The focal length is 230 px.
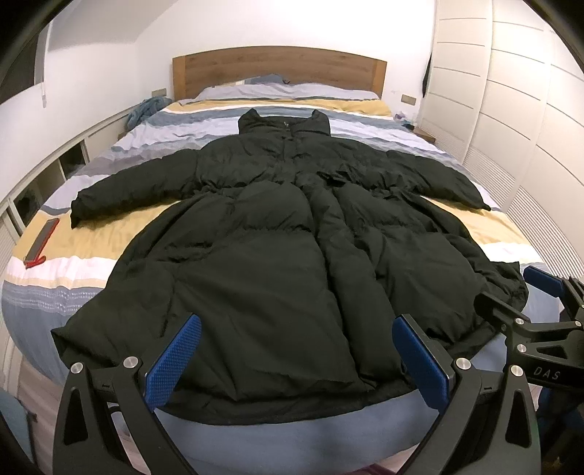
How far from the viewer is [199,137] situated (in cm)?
71.8

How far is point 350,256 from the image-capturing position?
0.226 m

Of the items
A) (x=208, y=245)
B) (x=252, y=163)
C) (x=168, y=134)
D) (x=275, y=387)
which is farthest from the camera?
(x=168, y=134)

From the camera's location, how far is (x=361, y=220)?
0.945 feet

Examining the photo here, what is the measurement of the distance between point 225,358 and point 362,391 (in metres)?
0.111

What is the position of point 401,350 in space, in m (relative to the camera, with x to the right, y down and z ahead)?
(0.051, 0.049, 0.092)

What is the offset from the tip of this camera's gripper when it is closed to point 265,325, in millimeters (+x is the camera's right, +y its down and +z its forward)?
(-24, 24, 34)

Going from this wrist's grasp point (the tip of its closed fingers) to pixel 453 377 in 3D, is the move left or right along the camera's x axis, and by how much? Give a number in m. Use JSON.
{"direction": "right", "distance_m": 0.054}

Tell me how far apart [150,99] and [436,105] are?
8.222ft

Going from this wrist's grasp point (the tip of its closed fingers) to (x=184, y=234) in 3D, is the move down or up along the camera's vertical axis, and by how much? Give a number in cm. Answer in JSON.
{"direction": "up", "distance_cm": 5.3}

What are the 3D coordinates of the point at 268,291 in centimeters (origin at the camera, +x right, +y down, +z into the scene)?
(-2.3, 3.5, 18.5)

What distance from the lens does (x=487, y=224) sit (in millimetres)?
446

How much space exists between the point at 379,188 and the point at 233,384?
405 millimetres

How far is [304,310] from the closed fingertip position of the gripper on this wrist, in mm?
45

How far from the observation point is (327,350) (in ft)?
0.510

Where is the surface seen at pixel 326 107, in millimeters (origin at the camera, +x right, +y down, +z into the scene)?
(205, -961, 1312)

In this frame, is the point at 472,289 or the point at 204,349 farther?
the point at 472,289

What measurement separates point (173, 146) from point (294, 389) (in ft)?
2.649

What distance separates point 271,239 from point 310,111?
1.211m

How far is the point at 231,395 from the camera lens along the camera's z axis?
13.3cm

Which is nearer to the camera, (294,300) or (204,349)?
(204,349)

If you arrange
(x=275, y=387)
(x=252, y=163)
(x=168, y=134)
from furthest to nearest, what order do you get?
(x=168, y=134), (x=252, y=163), (x=275, y=387)

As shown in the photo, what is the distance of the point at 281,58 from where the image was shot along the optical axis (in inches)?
53.24

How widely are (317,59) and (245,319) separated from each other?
79.60 inches

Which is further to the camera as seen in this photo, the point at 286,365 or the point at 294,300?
the point at 294,300

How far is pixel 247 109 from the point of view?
3.672 ft

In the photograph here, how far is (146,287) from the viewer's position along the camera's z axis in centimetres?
19.1
